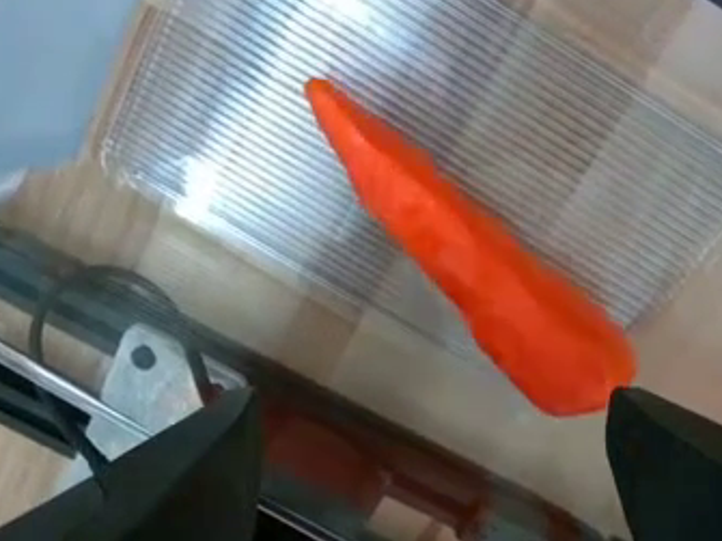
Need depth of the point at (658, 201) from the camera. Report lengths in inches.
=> 10 in
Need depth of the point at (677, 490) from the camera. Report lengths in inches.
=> 3 in
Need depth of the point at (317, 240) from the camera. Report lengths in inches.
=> 10 in
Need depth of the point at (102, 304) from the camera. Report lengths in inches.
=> 11 in
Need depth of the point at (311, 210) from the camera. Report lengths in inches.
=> 10 in
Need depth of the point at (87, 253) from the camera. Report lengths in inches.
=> 11 in
